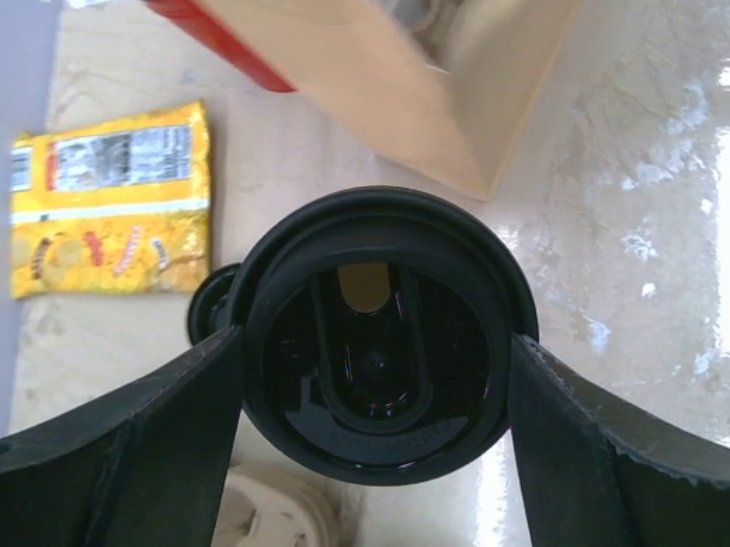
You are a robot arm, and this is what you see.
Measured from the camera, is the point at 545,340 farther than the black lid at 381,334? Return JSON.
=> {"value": true}
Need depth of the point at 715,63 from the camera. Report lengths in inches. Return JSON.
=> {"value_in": 14.3}
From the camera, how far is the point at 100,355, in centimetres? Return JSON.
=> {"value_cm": 54.7}
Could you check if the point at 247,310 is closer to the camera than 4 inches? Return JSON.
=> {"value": false}
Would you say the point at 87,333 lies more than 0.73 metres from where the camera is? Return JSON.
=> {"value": false}
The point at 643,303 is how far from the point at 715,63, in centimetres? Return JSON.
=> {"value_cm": 17.9}
